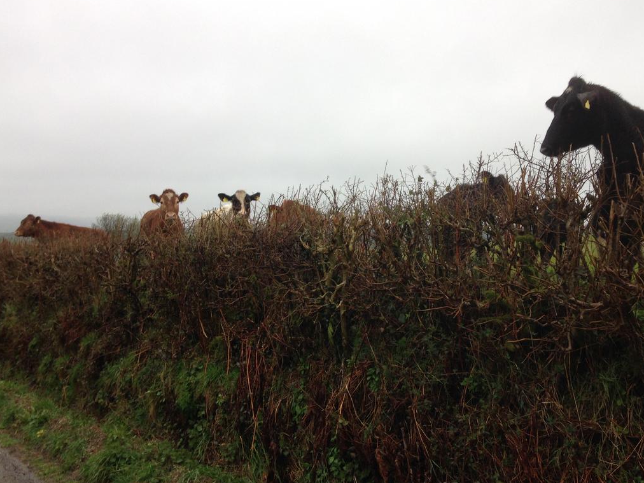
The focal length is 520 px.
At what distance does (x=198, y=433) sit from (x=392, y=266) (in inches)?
123

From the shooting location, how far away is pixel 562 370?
3.80 meters

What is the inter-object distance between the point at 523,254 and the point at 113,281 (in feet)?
20.4

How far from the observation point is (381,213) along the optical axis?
16.7ft

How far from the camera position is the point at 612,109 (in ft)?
21.4

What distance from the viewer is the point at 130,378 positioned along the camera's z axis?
23.5 feet

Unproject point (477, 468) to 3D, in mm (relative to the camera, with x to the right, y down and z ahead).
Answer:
(1151, 1675, 3819)

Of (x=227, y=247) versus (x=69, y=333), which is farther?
(x=69, y=333)

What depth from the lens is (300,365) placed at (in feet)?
18.3

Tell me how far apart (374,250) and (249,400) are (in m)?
2.17

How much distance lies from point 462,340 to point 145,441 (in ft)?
13.6

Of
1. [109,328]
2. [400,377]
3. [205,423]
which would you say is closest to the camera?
[400,377]

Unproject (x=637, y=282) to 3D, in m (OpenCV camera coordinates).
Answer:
(2.13, 0.27, 3.46)

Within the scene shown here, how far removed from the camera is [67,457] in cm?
627

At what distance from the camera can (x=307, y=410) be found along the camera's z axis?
5072 mm

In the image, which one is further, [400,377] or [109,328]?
[109,328]

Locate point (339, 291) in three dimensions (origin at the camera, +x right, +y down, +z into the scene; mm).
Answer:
(176, 500, 5183)

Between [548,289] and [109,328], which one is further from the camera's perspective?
[109,328]

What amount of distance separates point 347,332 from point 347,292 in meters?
0.46

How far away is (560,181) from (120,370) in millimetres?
6158

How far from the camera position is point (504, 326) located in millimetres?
4042

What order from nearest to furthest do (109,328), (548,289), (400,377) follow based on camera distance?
1. (548,289)
2. (400,377)
3. (109,328)

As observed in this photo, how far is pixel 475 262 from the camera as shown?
172 inches
